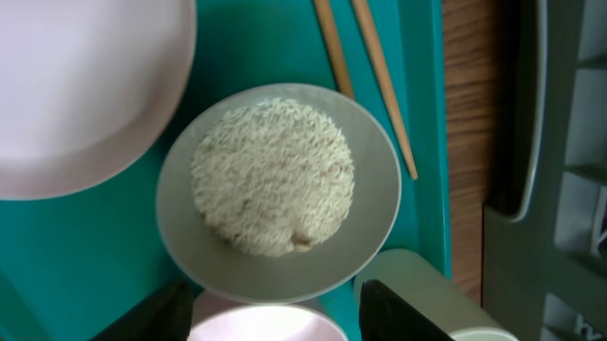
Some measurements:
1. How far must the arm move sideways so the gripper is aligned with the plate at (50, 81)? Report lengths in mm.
116 to the left
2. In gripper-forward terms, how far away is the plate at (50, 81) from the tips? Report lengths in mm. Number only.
102
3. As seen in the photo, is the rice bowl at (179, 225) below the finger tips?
no
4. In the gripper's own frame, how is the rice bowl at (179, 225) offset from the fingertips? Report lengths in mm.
51 to the left / 29 down / 75 forward
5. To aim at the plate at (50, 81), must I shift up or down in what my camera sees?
up
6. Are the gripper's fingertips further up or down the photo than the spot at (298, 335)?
up
